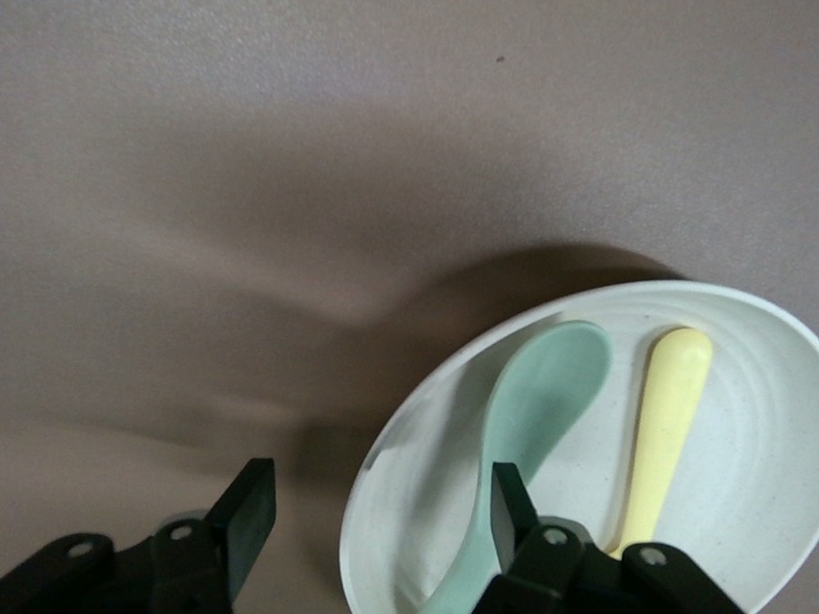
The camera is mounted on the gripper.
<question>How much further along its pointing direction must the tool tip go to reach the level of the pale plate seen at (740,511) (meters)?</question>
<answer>0.059 meters more.</answer>
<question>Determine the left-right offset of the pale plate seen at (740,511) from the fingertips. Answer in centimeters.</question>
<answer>16.0 centimeters to the right, approximately.</answer>
